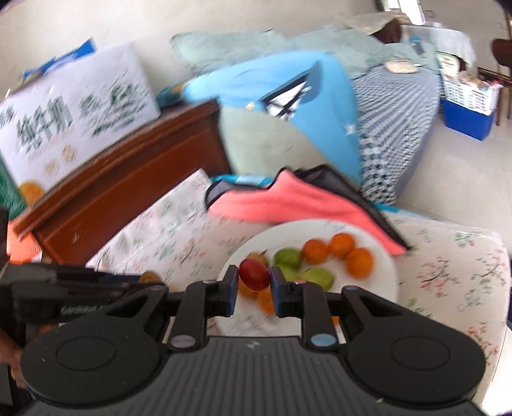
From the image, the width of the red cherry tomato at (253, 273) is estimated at 16 mm.
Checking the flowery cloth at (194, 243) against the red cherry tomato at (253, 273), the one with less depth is the red cherry tomato.
